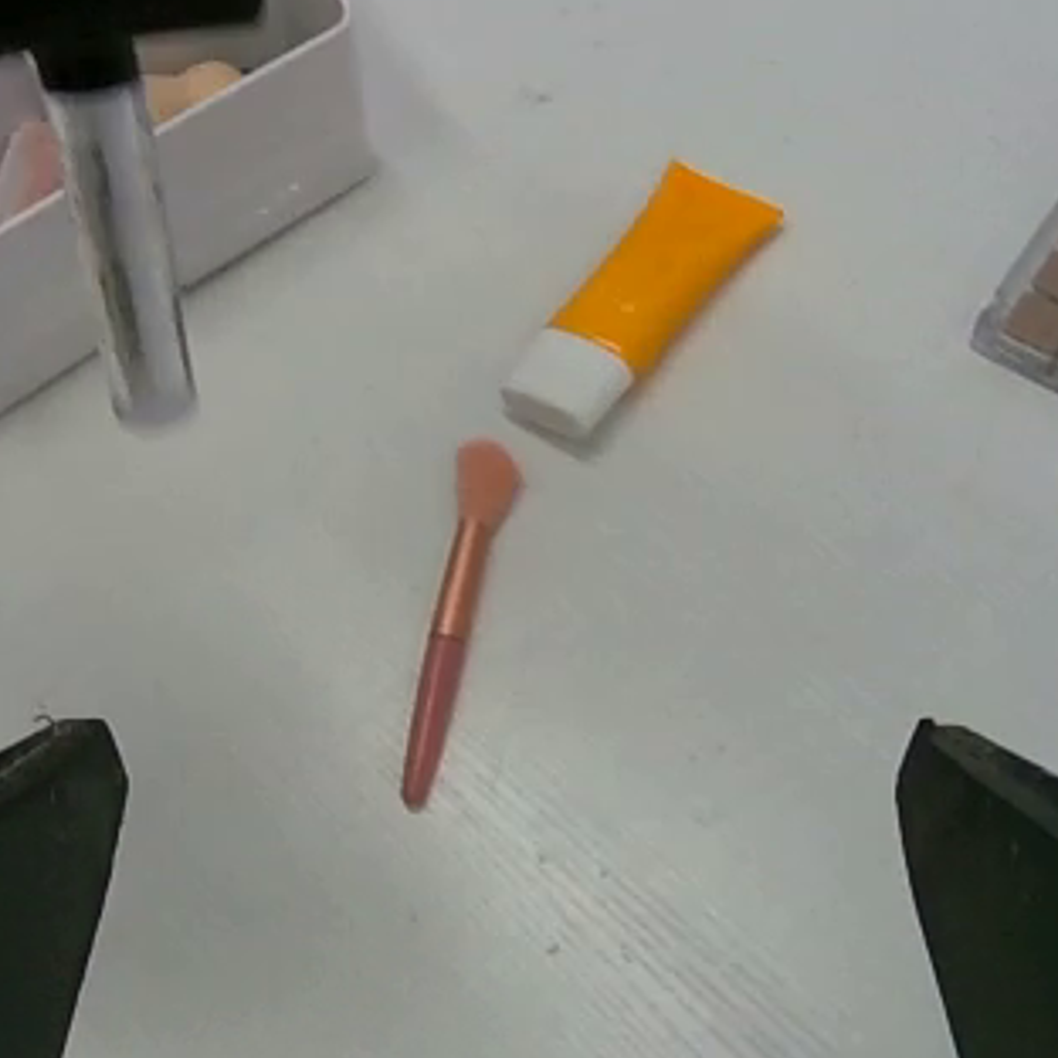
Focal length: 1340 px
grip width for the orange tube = 3.5 centimetres
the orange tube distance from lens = 43.4 centimetres
